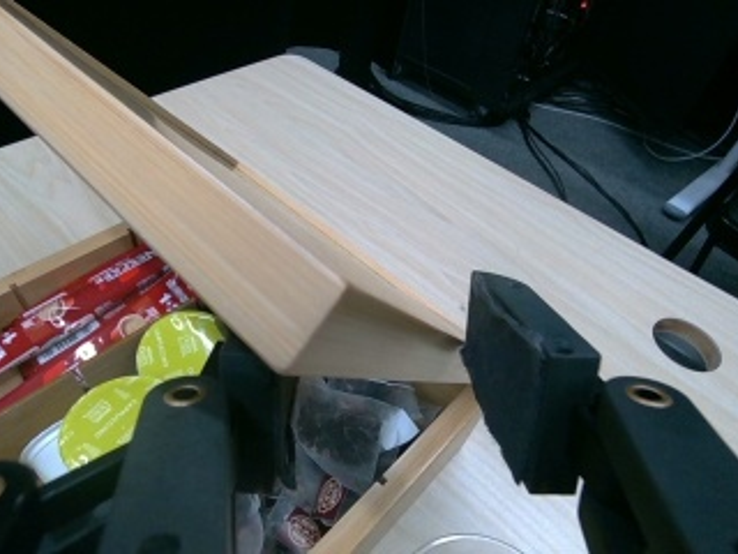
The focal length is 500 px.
Tell me how far into the scene the surface at x=656, y=407 sits, measured from the camera.
=> 6.7 cm.
Tell me how far into the scene the surface at x=81, y=93 sits, measured from the camera.
=> 8.2 cm.
Tell me how far into the scene the surface at x=450, y=451 sits, measured from the camera.
=> 27.2 cm.
Tell me how far into the scene the surface at x=247, y=98 sits, measured from the camera.
=> 55.8 cm.
Tell me how far into the scene the surface at x=125, y=250 sits, measured from the camera.
=> 29.6 cm.
Tell me how far into the scene the surface at x=524, y=271 sits, measured from the camera.
=> 42.7 cm.
Please tell me the depth of the surface at x=68, y=218 as seen from the camera.
=> 39.8 cm.
